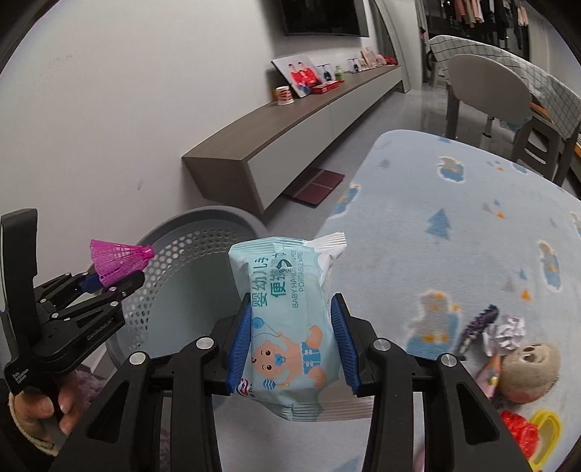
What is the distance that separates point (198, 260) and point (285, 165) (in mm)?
485

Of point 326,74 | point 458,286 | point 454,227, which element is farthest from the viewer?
point 326,74

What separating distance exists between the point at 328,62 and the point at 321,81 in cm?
44.3

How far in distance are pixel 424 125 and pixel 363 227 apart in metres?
1.823

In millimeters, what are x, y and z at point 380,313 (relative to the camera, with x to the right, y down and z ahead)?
(84, 71, 193)

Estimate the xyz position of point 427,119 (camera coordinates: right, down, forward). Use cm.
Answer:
(123.1, -108.1, 159.5)

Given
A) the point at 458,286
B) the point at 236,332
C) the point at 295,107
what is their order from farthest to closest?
the point at 295,107 → the point at 458,286 → the point at 236,332

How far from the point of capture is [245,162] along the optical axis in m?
0.591

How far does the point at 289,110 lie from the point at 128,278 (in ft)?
2.869

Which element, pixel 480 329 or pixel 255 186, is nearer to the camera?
pixel 480 329

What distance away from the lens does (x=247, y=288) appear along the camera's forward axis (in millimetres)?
120

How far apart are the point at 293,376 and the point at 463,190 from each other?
0.358 meters

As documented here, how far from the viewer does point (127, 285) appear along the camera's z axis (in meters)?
0.170

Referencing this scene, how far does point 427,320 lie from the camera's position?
0.575 ft

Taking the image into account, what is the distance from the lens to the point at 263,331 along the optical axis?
0.100 m

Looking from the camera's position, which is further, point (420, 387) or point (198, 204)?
point (198, 204)

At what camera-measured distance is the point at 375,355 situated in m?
0.068

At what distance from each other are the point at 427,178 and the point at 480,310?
0.224m

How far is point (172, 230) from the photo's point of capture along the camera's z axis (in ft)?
1.111

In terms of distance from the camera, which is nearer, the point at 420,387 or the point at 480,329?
the point at 420,387

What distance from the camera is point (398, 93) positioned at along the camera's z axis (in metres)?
2.241

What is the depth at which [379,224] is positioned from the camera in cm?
26.5

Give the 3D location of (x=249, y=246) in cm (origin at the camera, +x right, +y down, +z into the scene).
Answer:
(-2.5, 0.6, 13.7)
